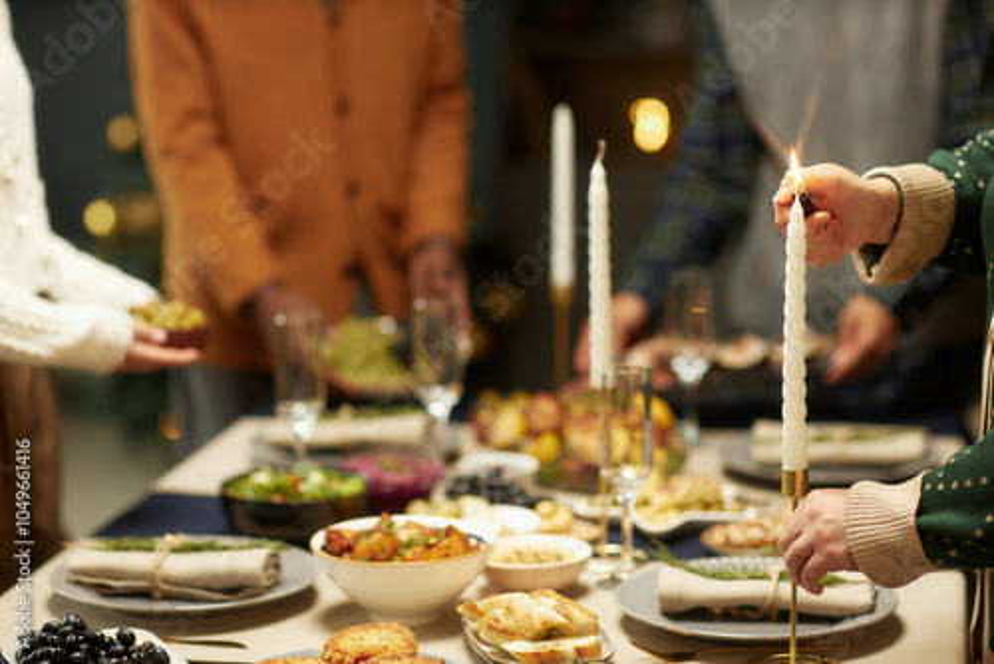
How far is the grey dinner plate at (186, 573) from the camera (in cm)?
129.6
